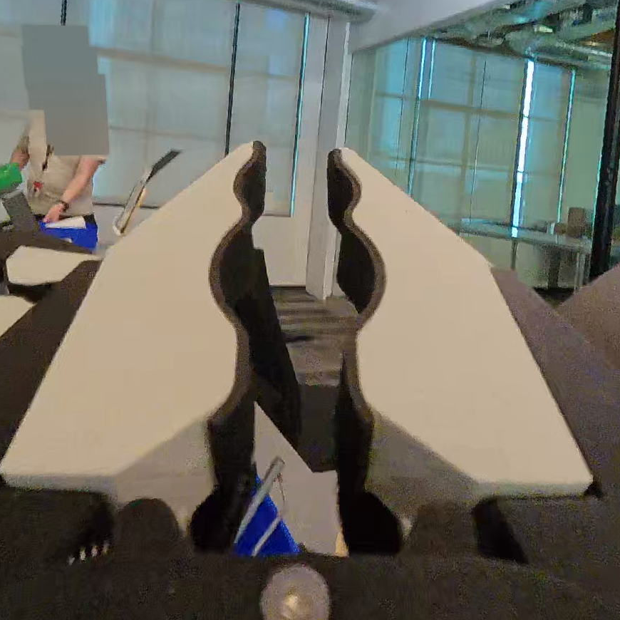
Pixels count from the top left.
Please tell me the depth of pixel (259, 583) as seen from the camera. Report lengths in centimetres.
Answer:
around 5.6 cm
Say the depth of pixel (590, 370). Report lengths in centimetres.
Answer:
around 8.1 cm
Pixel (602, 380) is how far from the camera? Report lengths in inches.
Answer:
around 3.1 in
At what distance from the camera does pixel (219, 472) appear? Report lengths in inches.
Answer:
around 3.1 in
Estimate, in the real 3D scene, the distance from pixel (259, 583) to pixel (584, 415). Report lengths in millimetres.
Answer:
around 44 mm
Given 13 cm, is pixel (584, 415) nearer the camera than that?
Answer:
yes
